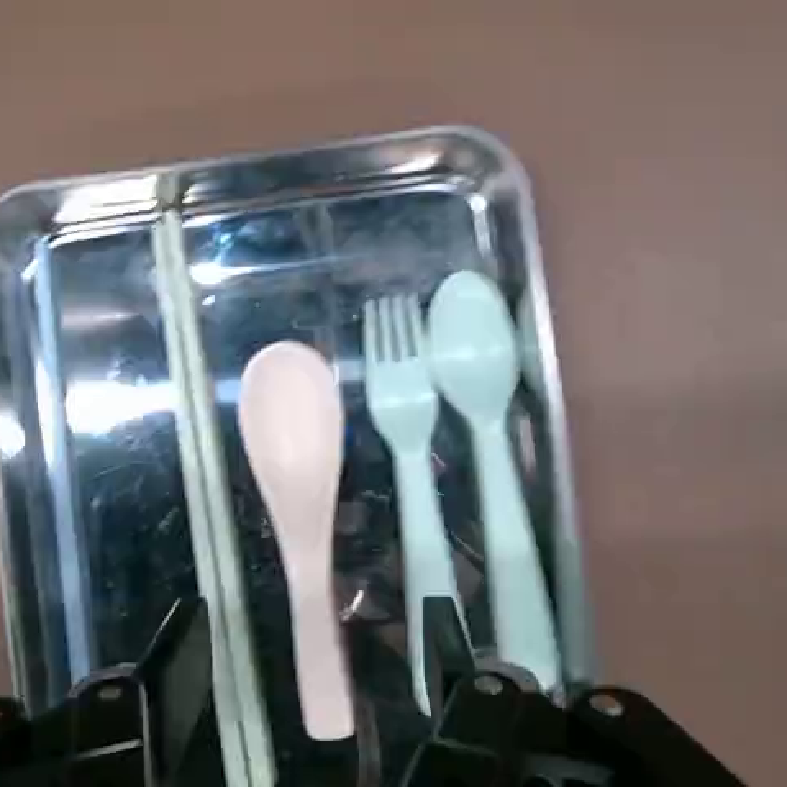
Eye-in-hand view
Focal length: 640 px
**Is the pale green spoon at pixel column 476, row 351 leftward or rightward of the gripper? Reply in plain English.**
Compared with the jaws, the pale green spoon at pixel column 476, row 351 is off to the right.

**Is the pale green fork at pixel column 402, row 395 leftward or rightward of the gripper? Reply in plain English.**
Compared with the jaws, the pale green fork at pixel column 402, row 395 is off to the right.

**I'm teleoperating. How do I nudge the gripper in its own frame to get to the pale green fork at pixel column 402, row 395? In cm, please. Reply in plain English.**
The fingertips will meet the pale green fork at pixel column 402, row 395 after a gripper-frame move of 2.6cm right, 4.4cm up and 9.2cm forward.

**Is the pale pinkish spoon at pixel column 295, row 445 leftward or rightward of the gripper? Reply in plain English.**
Compared with the jaws, the pale pinkish spoon at pixel column 295, row 445 is off to the left.

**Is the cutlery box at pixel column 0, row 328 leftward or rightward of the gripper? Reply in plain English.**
Compared with the jaws, the cutlery box at pixel column 0, row 328 is off to the left.

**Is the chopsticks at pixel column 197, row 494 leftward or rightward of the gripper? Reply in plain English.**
Compared with the jaws, the chopsticks at pixel column 197, row 494 is off to the left.

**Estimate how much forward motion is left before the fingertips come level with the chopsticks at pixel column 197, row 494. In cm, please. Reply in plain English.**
Looking down the gripper's axis, the fingertips are behind the chopsticks at pixel column 197, row 494 by 9.3cm.

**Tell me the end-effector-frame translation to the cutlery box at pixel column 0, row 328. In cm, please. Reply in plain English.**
The hand-frame displacement from the fingertips to the cutlery box at pixel column 0, row 328 is 12.9cm left, 7.0cm up and 9.8cm forward.

